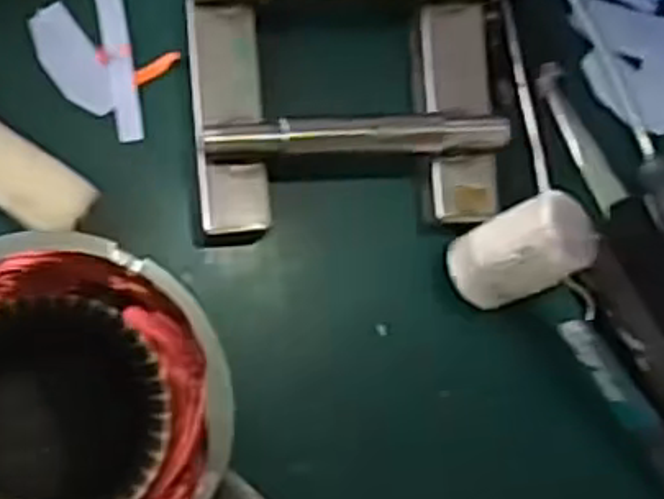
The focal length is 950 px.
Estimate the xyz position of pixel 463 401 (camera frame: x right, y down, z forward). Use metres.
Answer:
(0.077, 0.094, 0.593)

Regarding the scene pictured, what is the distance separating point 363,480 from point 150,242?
19.4 cm

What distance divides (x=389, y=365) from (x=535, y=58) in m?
0.212

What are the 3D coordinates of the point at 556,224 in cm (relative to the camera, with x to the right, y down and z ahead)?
(11.7, -1.1, 54.3)

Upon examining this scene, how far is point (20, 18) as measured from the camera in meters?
0.552

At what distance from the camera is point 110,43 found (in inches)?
22.16

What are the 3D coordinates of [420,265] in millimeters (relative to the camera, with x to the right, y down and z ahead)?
(49, 11, 582)

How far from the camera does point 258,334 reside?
22.38 inches

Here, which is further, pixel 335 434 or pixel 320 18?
pixel 320 18

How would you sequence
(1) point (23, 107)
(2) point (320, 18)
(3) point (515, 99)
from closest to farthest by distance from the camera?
(1) point (23, 107), (3) point (515, 99), (2) point (320, 18)

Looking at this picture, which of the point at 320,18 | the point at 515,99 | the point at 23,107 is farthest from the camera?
the point at 320,18

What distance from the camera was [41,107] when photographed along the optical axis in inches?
21.62

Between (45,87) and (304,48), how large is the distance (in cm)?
21.8

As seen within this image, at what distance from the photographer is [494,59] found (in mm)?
616

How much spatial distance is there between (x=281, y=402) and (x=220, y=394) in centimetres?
16.5

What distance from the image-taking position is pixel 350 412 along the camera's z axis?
1.899ft

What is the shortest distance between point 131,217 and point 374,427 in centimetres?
19.4

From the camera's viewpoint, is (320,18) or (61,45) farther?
(320,18)

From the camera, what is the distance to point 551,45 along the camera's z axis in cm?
63.9

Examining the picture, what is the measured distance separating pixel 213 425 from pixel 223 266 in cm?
16.9

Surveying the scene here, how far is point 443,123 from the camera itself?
566 mm

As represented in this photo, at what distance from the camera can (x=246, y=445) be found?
1.850ft
